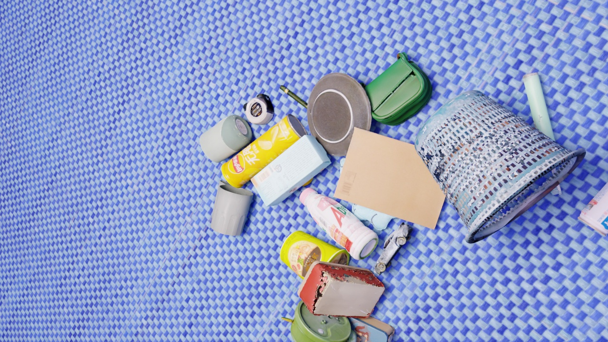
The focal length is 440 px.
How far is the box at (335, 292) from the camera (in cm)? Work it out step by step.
Opposite edges: (300, 284), (381, 296)
Actual size across the line of sight ≈ 16.1 cm
Size in the image = √((381 - 300)² + (296 - 284)²) = 82 px
Distance = focal length × actual size / size in the image = 440 × 16.1 / 82 = 86.4 cm
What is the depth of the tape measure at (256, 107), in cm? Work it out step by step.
Opposite edges: (260, 93), (259, 125)
Actual size across the line of sight ≈ 7.5 cm
Size in the image = √((260 - 259)² + (125 - 93)²) = 32 px
Distance = focal length × actual size / size in the image = 440 × 7.5 / 32 = 103.1 cm
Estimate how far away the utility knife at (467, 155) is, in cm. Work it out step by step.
Opposite edges: (461, 105), (467, 209)
Actual size across the line of sight ≈ 20.1 cm
Size in the image = √((467 - 461)² + (209 - 105)²) = 104 px
Distance = focal length × actual size / size in the image = 440 × 20.1 / 104 = 85.0 cm
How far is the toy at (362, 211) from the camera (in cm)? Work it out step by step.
Opposite edges: (340, 161), (390, 222)
Actual size across the line of sight ≈ 16.4 cm
Size in the image = √((390 - 340)² + (222 - 161)²) = 79 px
Distance = focal length × actual size / size in the image = 440 × 16.4 / 79 = 91.3 cm
